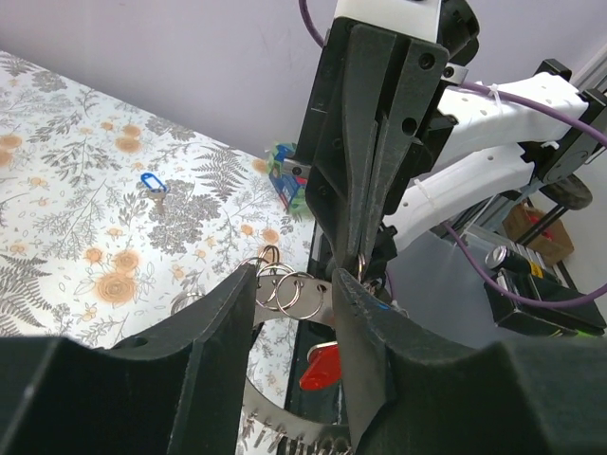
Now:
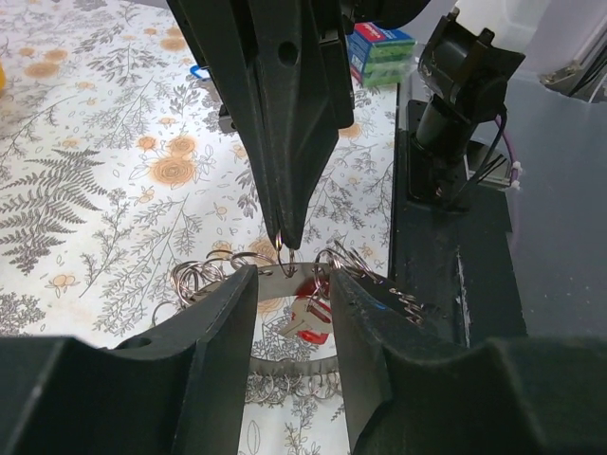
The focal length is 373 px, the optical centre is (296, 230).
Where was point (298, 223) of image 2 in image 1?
moved
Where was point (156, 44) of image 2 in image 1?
[112, 142]
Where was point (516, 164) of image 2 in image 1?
[394, 302]
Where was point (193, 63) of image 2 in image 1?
[146, 170]
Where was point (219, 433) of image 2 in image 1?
on the gripper
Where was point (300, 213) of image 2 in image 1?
moved
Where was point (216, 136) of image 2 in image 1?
[158, 254]
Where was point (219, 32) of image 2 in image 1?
moved
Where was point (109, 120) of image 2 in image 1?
[59, 226]
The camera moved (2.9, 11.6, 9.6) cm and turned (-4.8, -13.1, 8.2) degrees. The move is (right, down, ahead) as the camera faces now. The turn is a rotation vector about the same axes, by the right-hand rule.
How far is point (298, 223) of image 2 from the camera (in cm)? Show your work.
Match in image 1: it moved, so can't triangulate
Depth by eye: about 16.4 cm
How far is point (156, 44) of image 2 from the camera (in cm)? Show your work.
Match in image 1: (112, 142)
Lens distortion: small
Without the rotation = (112, 142) rotated by (4.8, 13.1, -8.2) degrees = (194, 137)
Parallax in y = 137 - 44 = 93 px
Pixels from centre = 137 - 230 = -93 px
Depth = (focal length * move down - pixels from centre * move ahead) / parallax = (373 * 11.6 - (-93) * 9.6) / 93 = (4326.8 - (-892.8)) / 93 = 5219.6 / 93 = 56.1 cm
